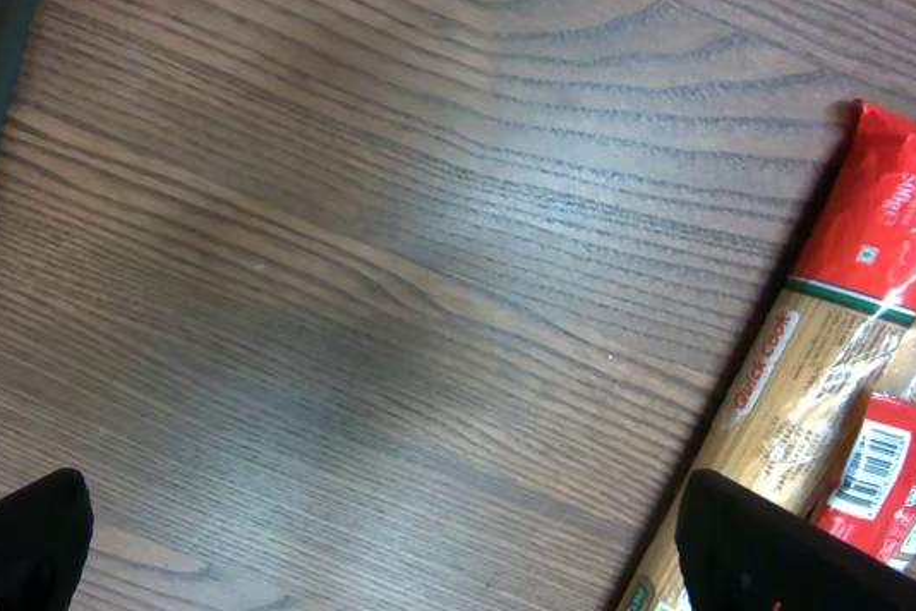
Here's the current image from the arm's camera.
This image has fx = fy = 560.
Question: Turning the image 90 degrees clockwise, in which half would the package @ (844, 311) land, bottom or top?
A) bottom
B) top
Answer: A

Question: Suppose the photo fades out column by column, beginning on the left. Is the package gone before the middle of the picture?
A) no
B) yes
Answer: A

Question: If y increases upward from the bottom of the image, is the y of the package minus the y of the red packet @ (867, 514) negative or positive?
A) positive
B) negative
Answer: A

